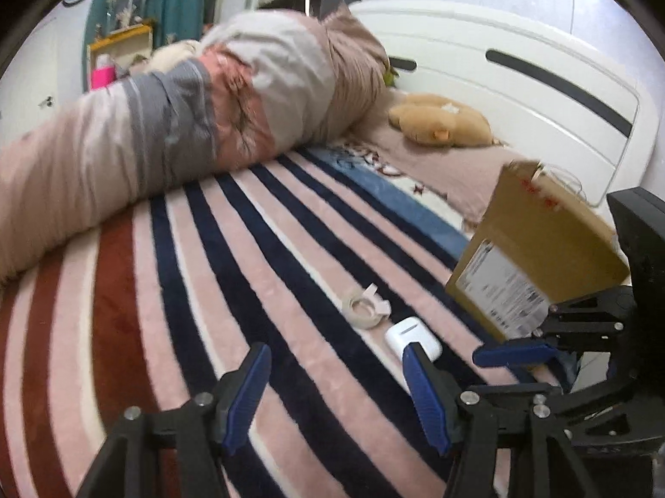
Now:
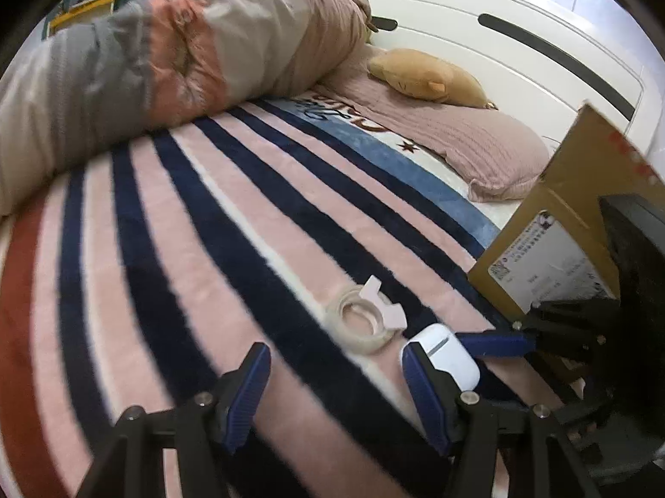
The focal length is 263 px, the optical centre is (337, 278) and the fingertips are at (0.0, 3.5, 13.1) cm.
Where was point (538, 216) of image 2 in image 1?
[482, 243]
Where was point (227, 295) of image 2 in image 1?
[285, 293]
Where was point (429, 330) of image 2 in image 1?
[408, 319]
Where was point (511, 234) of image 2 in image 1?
[467, 257]
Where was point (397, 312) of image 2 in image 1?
[385, 304]
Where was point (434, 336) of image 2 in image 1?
[409, 323]
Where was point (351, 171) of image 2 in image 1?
[369, 214]
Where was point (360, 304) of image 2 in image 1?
[364, 300]
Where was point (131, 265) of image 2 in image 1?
[219, 273]
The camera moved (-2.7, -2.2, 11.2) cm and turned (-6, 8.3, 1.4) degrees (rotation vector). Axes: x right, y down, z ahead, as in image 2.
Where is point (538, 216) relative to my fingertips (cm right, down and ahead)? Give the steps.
Match in image 1: (482, 243)
Lens distortion: too large to triangulate
Estimated depth ≈ 13.6 cm
Right of the camera ≈ 13.6 cm
Down from the camera ≈ -4.2 cm
Offset = (right, down, depth) - fingertips = (13.6, -4.2, 13.6) - (0.0, 3.5, 13.1) = (13.6, -7.7, 0.5) cm
If I closed now, would that point be between the fingertips? no
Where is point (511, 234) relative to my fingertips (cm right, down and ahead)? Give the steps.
Match in image 1: (467, 257)
Lens distortion: too large to triangulate
Estimated depth ≈ 16.0 cm
Right of the camera ≈ 12.7 cm
Down from the camera ≈ -3.2 cm
Offset = (right, down, depth) - fingertips = (12.7, -3.2, 16.0) - (0.0, 3.5, 13.1) = (12.7, -6.7, 2.9) cm
If I closed now, would that point be between the fingertips? no
